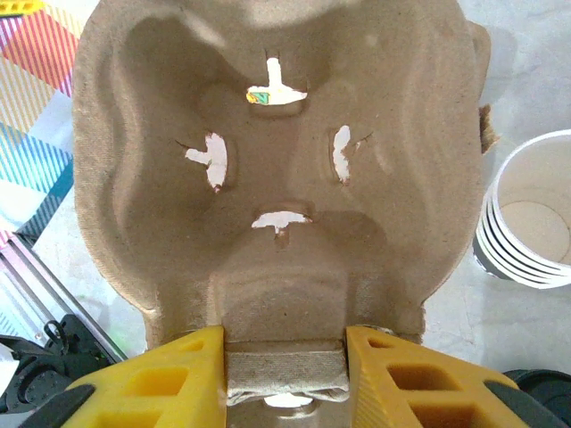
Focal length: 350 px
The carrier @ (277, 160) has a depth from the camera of 5.1 inches.
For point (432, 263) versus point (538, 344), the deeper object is point (538, 344).
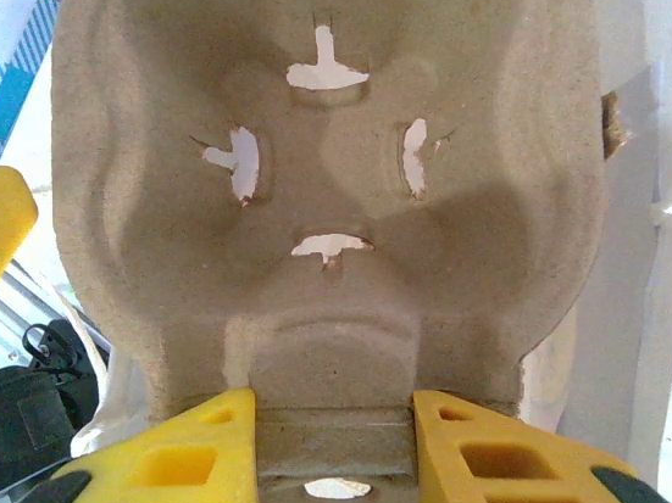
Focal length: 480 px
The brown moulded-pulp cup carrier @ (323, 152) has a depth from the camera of 5.2 inches.
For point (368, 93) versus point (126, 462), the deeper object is point (368, 93).
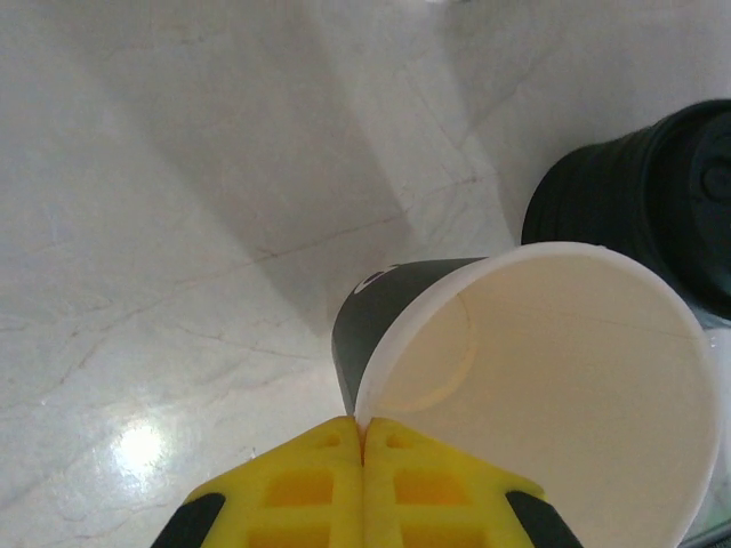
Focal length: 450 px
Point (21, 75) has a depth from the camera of 5.4 inches.
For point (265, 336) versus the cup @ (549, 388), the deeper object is point (265, 336).
